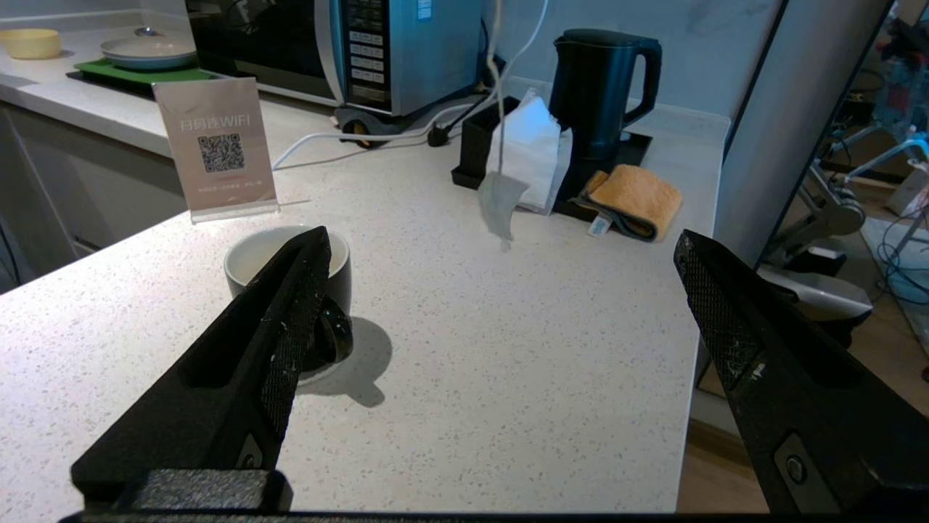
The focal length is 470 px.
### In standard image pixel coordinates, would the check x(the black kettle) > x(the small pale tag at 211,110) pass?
yes

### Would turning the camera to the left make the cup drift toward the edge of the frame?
no

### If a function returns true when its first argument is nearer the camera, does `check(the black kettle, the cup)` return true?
no

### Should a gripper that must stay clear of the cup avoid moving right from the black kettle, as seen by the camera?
no

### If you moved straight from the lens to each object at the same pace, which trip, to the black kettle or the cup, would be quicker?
the cup

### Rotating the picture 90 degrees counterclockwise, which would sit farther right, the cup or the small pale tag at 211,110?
the cup

